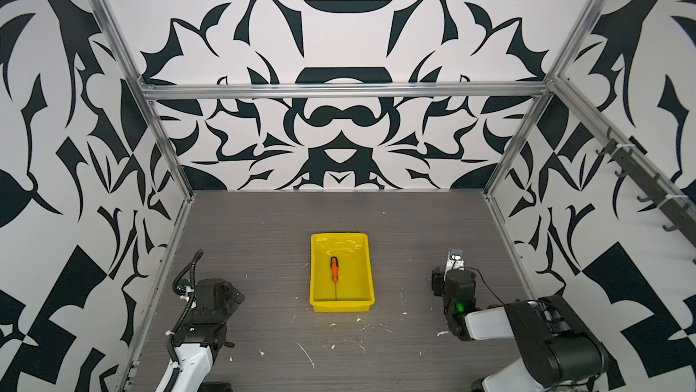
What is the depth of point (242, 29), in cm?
83.8
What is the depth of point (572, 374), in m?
0.454
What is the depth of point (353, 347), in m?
0.864
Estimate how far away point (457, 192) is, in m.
1.269
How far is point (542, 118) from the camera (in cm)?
100.2
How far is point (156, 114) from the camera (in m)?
1.012
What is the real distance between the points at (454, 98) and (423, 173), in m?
0.306
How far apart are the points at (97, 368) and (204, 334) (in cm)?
41.3
